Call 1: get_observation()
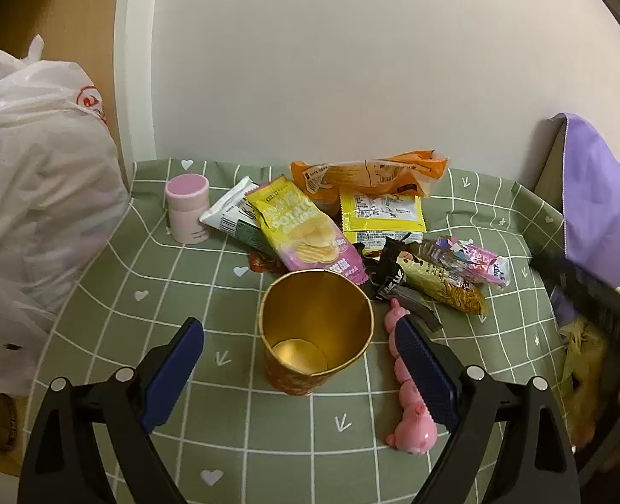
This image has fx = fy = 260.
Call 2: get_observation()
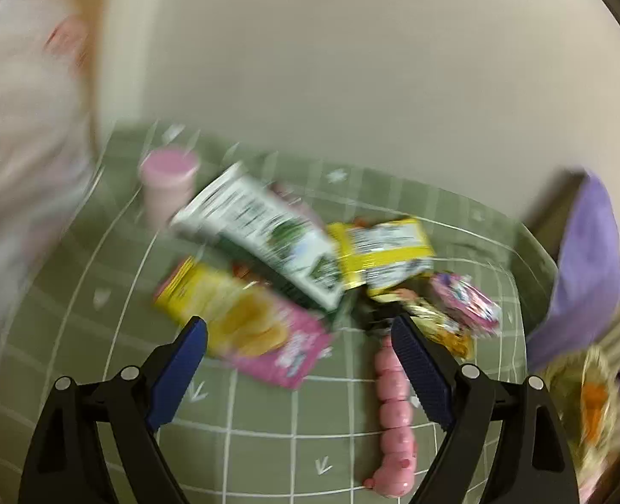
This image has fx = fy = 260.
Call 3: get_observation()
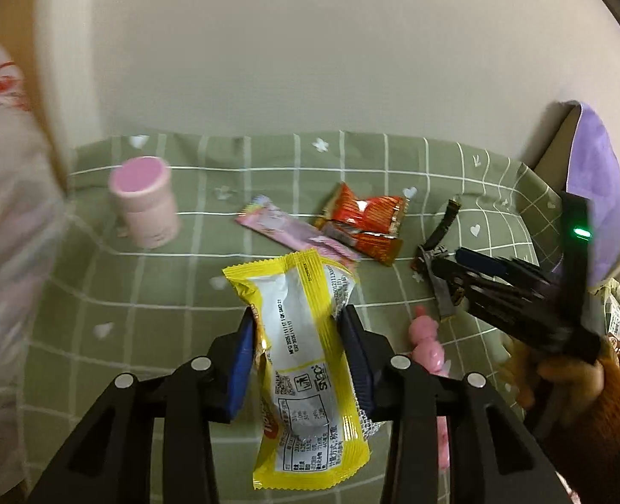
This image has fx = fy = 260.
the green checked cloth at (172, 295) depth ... 18.3 cm
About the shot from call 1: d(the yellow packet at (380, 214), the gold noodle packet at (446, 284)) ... 10.4 cm
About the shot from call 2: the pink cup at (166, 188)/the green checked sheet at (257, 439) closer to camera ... the green checked sheet
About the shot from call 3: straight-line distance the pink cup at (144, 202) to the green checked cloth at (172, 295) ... 7.5 cm
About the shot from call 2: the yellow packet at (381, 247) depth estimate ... 22.9 cm
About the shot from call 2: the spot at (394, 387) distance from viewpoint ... 18.4 cm
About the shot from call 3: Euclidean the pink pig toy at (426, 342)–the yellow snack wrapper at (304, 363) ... 12.8 cm
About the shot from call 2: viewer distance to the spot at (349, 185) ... 27.8 cm
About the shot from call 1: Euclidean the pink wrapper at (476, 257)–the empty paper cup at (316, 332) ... 22.2 cm
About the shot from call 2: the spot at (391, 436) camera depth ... 15.9 cm
